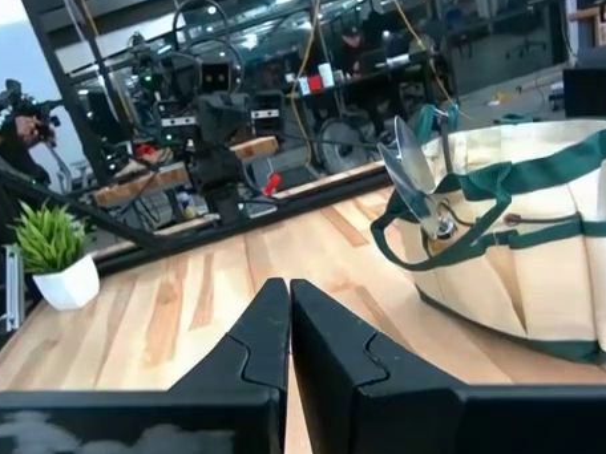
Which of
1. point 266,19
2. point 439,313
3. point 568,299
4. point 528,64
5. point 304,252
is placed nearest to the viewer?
point 568,299

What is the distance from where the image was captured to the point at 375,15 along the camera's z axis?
14.891 feet

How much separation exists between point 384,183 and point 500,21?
15.386 feet

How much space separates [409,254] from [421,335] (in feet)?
0.235

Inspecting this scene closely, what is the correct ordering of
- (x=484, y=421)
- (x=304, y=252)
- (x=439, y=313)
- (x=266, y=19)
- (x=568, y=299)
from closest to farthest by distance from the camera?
(x=484, y=421), (x=568, y=299), (x=439, y=313), (x=304, y=252), (x=266, y=19)

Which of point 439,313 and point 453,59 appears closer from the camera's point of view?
point 439,313

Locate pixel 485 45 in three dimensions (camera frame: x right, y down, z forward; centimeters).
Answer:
(187.6, -188.1, 469.1)

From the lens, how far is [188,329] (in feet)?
1.623

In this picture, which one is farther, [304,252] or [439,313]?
[304,252]

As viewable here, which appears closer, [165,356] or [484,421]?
[484,421]

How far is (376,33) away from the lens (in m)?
4.585

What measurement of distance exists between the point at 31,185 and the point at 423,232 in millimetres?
631

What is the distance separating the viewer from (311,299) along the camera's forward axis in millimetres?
92

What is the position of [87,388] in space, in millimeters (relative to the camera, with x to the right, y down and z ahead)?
(-228, 171, 431)

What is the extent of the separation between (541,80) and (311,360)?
5.469m

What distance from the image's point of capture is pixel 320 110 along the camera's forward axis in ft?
15.239

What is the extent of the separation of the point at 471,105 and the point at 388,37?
1.147 m

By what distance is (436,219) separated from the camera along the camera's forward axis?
12.90 inches

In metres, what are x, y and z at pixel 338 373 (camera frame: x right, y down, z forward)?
(0.005, 0.023, 0.069)

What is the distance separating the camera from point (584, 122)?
381mm

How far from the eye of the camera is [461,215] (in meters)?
0.317

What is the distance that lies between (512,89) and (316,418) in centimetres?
541.8

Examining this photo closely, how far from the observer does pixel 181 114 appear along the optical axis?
575 mm
